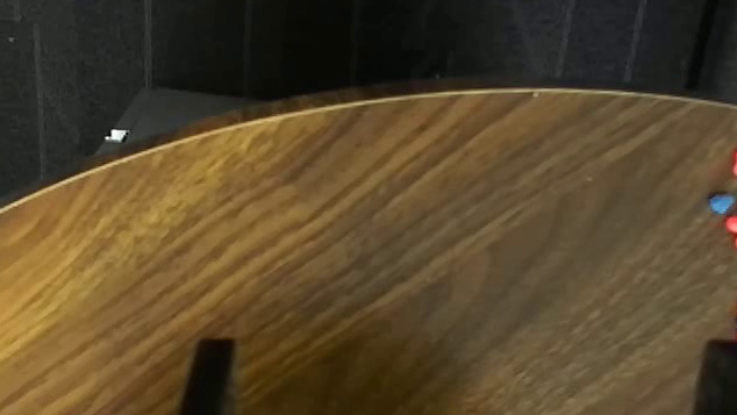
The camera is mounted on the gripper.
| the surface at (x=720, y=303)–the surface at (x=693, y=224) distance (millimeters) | 32 |
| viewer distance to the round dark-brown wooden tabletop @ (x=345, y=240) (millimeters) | 275 |
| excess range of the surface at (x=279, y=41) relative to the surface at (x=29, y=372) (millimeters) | 806 |
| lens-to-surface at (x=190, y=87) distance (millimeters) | 1086 |
